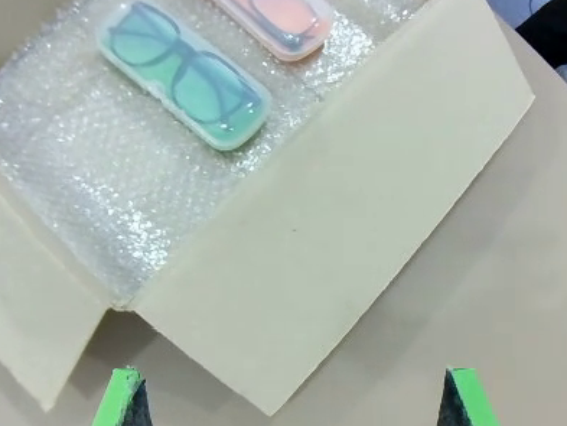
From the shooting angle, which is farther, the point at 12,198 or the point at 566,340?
the point at 566,340

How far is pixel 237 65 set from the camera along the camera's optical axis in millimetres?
422

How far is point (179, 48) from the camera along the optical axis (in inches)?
15.57

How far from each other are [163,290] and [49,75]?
0.24 meters

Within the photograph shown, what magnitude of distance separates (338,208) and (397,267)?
69 millimetres

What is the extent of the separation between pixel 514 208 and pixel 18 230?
0.39 m

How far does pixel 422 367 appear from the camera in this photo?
1.295 feet

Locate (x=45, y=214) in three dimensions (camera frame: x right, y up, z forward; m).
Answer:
(-0.176, 0.001, 0.359)

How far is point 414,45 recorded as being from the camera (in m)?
0.36

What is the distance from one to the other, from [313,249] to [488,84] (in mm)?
204

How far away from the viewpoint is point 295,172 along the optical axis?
327mm

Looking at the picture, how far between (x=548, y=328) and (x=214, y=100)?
34.2cm

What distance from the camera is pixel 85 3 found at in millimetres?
424

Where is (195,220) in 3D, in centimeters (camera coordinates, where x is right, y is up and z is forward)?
(-6.7, -0.5, 39.3)

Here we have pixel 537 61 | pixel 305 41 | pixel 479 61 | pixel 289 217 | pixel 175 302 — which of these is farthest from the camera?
pixel 537 61

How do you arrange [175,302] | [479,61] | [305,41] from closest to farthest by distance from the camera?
1. [175,302]
2. [479,61]
3. [305,41]

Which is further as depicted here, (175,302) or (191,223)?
(191,223)

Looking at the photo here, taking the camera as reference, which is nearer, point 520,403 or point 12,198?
point 12,198

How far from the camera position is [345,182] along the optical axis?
34.4 cm

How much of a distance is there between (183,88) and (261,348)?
203 millimetres

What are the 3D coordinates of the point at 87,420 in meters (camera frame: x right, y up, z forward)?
(-0.157, -0.158, 0.367)

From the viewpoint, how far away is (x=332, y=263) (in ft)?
1.14

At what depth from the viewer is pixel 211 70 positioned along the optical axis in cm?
39.5
